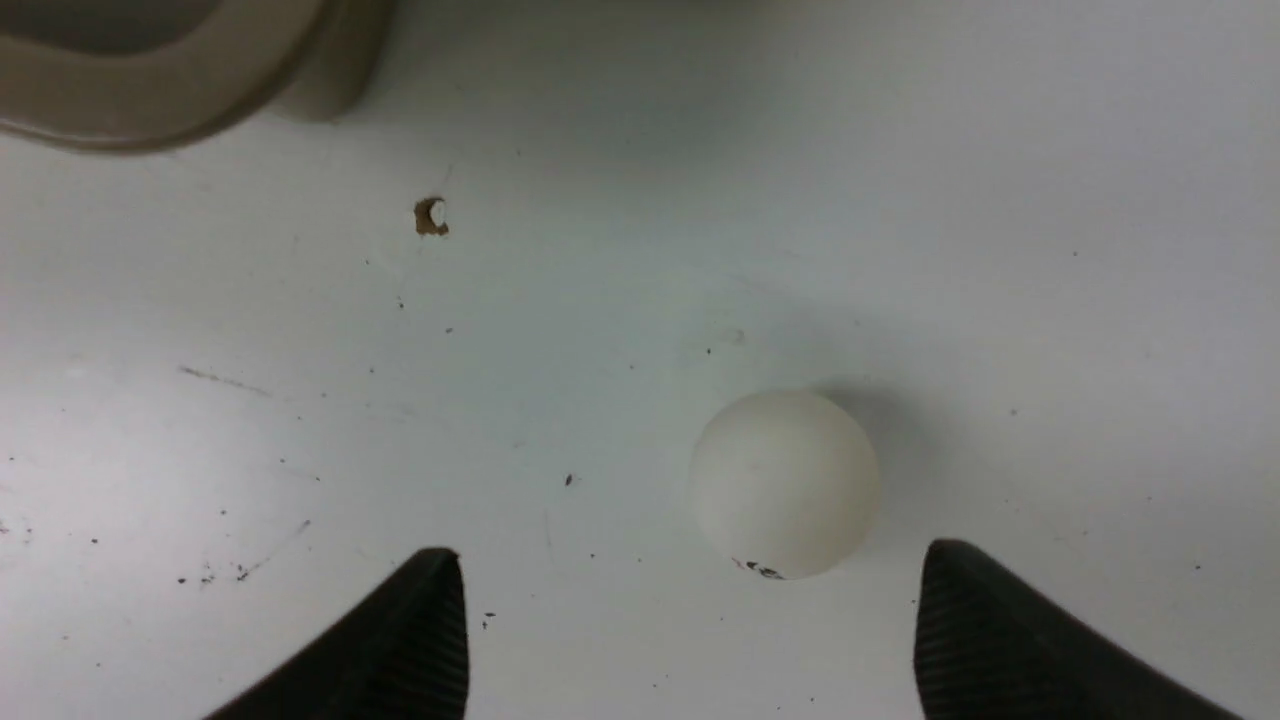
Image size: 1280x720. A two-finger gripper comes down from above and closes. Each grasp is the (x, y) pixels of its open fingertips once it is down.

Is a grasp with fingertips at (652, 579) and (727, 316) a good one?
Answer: No

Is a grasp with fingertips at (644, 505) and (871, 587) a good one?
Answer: Yes

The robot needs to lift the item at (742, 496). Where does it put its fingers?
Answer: [[735, 609], [824, 349]]

